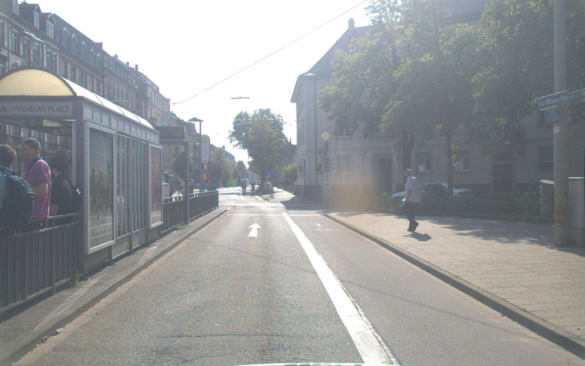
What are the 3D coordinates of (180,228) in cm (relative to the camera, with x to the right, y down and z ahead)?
(-352, 140, 1483)

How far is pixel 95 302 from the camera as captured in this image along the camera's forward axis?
6.10 metres

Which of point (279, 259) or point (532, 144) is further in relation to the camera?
point (532, 144)

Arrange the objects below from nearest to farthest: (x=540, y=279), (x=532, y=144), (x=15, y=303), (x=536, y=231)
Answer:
(x=15, y=303) → (x=540, y=279) → (x=536, y=231) → (x=532, y=144)

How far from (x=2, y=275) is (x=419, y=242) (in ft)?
29.9

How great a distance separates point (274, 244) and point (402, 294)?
5.65 meters

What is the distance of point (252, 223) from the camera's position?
19160mm

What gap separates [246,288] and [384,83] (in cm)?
2709

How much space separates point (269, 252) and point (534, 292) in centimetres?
583

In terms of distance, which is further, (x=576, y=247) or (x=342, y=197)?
(x=342, y=197)

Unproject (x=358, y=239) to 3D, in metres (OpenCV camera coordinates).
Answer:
(1.68, 1.54, 13.43)

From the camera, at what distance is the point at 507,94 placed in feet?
48.9

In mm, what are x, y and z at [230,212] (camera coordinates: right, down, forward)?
(-3614, 1670, 26736)

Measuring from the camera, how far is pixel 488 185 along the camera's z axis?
3703 cm

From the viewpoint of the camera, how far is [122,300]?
6420 mm

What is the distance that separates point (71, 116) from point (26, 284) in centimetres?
262

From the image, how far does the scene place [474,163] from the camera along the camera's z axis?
3774 centimetres

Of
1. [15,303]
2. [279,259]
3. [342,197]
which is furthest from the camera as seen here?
[342,197]

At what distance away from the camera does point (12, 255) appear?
17.0 feet

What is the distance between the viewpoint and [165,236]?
521 inches

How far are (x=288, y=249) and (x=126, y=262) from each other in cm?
371

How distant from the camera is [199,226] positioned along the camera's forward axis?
55.0 feet

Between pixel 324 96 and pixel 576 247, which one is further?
pixel 324 96
